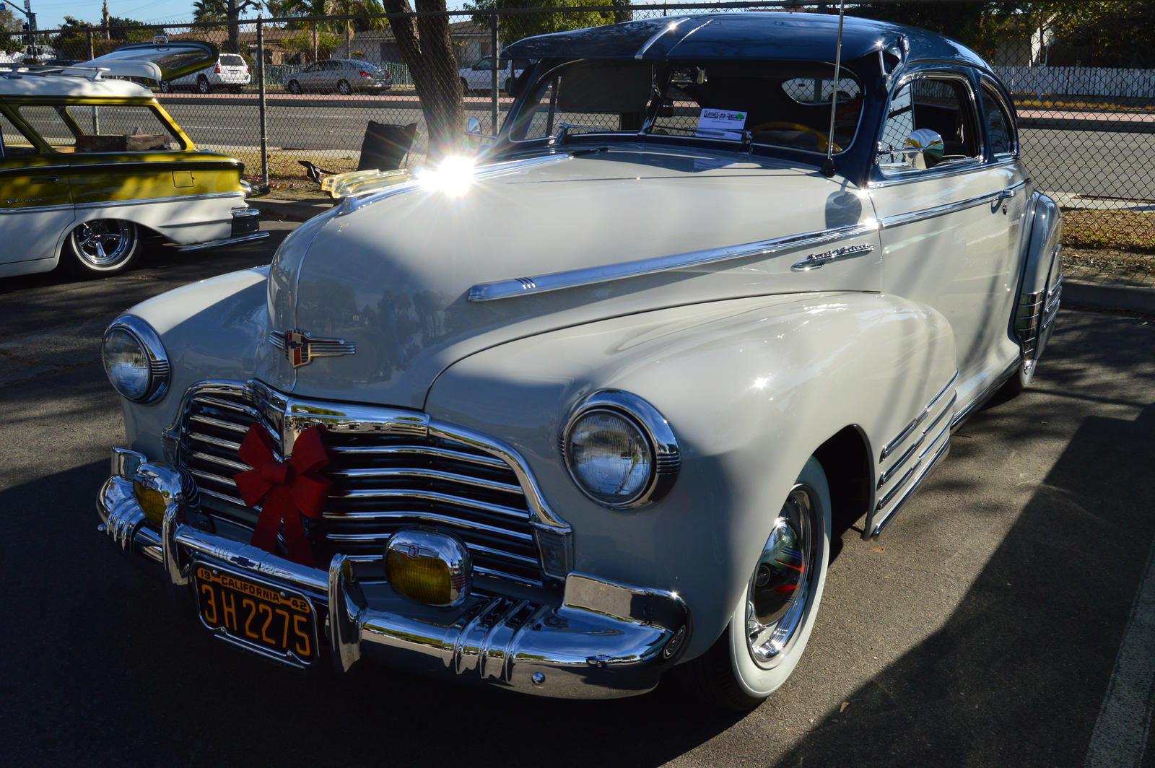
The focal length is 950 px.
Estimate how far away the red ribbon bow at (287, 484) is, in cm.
229.3
